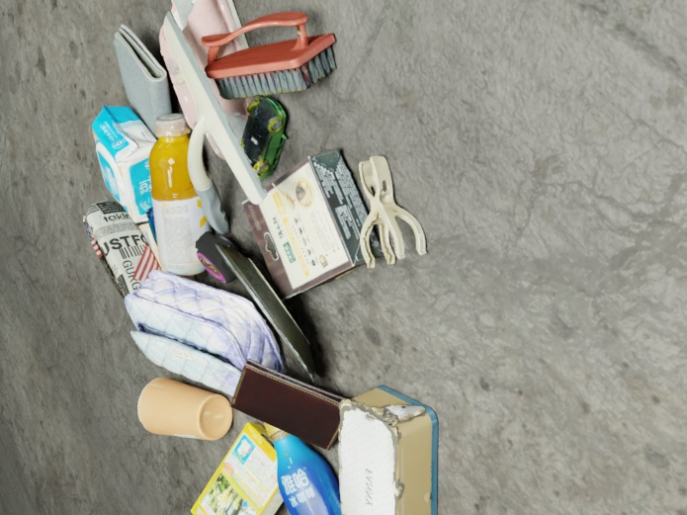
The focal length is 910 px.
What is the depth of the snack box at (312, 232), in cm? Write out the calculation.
Opposite edges: (290, 172), (336, 277)
True size ~ 11.4 cm
Apparent size = sqrt((336 - 290)**2 + (277 - 172)**2) = 115 px
Depth = focal length * true size / apparent size = 910 * 11.4 / 115 = 90.2 cm
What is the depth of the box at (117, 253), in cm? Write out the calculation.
Opposite edges: (92, 204), (140, 285)
True size ~ 12.1 cm
Apparent size = sqrt((140 - 92)**2 + (285 - 204)**2) = 94 px
Depth = focal length * true size / apparent size = 910 * 12.1 / 94 = 117.1 cm
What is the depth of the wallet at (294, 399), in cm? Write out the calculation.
Opposite edges: (236, 386), (339, 426)
True size ~ 11.9 cm
Apparent size = sqrt((339 - 236)**2 + (426 - 386)**2) = 110 px
Depth = focal length * true size / apparent size = 910 * 11.9 / 110 = 98.4 cm
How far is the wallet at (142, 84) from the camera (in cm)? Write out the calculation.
Opposite edges: (127, 26), (155, 131)
True size ~ 13.0 cm
Apparent size = sqrt((155 - 127)**2 + (131 - 26)**2) = 109 px
Depth = focal length * true size / apparent size = 910 * 13.0 / 109 = 108.5 cm
